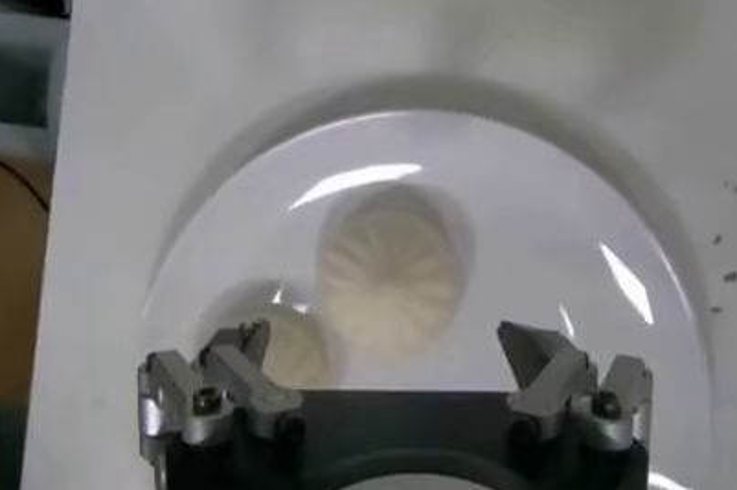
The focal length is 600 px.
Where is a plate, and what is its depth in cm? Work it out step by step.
Pixel: (568, 272)
Opposite edges: (211, 194), (708, 372)
Span in the image = sqrt((708 - 211)**2 + (372 - 194)**2) = 528 px
True span ~ 29.1 cm
Distance = focal length * true span / span in the image = 600 * 29.1 / 528 = 33.1 cm
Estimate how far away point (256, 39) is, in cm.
35.8
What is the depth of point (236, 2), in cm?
35.9
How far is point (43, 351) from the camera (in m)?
0.37
